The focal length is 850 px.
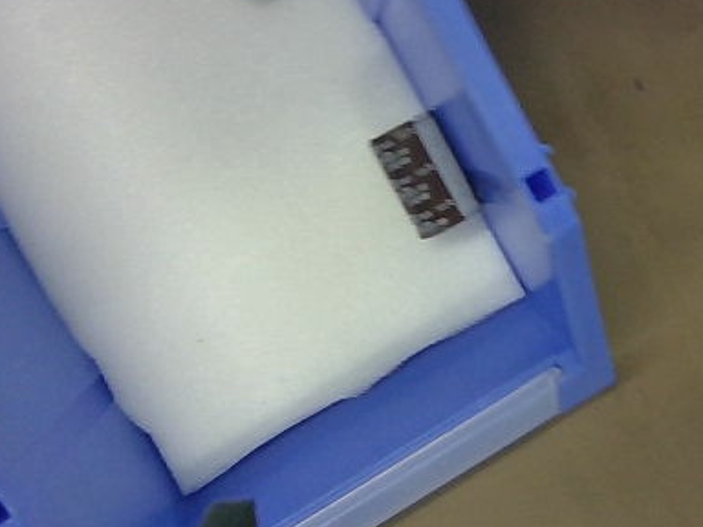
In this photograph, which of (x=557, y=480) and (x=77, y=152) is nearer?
(x=77, y=152)

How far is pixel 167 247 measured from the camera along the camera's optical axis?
0.37m

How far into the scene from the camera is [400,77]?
1.159ft

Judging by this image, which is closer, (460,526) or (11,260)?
(11,260)

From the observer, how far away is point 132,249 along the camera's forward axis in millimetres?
367

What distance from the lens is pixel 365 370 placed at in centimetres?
38.0

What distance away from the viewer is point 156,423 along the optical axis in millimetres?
378

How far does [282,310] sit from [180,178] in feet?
0.23

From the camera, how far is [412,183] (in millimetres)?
346

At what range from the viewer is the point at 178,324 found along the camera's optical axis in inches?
14.64

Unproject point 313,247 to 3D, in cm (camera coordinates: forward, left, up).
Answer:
(37.0, 1.6, 0.7)

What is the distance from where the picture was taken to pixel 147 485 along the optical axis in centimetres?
35.7

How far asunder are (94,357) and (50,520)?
99 mm

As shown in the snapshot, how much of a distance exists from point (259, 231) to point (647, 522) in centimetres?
24.3

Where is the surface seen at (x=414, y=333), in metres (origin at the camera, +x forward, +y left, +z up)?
(0.378, -0.028, -0.031)

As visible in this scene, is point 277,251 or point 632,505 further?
point 632,505

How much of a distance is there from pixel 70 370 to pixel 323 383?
10.2 cm

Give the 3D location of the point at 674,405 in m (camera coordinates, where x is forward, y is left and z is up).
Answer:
(0.412, -0.161, -0.071)

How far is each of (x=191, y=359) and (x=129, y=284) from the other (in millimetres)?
41

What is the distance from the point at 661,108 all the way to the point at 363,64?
0.482ft

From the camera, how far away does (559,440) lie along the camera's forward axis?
414 mm
